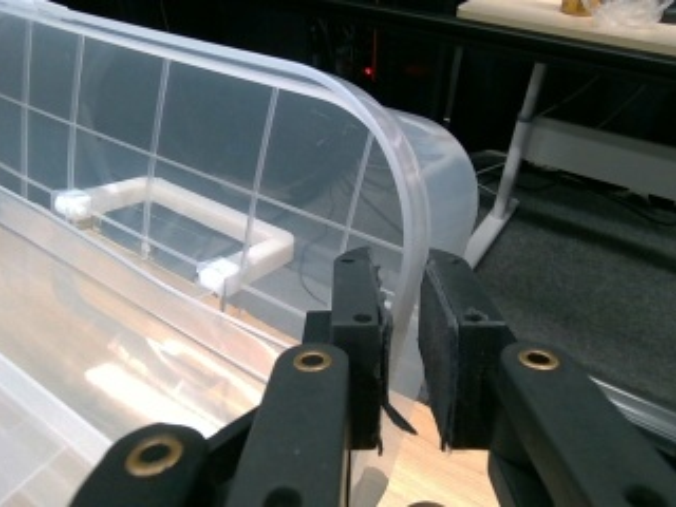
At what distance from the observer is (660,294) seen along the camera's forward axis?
1320 millimetres

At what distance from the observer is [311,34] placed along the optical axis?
1455 mm

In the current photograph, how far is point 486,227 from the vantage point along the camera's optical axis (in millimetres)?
1536

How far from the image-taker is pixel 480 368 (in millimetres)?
76

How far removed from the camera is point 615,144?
126.8cm

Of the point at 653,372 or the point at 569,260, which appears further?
the point at 569,260

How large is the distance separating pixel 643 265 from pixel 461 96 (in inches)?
35.72

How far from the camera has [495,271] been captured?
1.41 metres

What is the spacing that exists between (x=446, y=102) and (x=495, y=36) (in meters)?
1.10

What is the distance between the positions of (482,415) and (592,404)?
2.3cm

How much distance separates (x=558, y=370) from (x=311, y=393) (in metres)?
0.04

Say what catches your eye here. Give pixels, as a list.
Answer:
- handle (222,216)

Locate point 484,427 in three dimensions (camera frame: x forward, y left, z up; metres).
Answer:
(0.079, -0.026, -0.030)

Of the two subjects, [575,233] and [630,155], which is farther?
[575,233]

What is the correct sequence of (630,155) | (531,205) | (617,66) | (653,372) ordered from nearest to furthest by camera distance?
(617,66)
(653,372)
(630,155)
(531,205)

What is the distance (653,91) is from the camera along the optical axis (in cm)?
135.3

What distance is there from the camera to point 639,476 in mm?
48

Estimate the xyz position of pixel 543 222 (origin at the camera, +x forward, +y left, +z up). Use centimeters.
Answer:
(159.0, -72.9, 10.8)
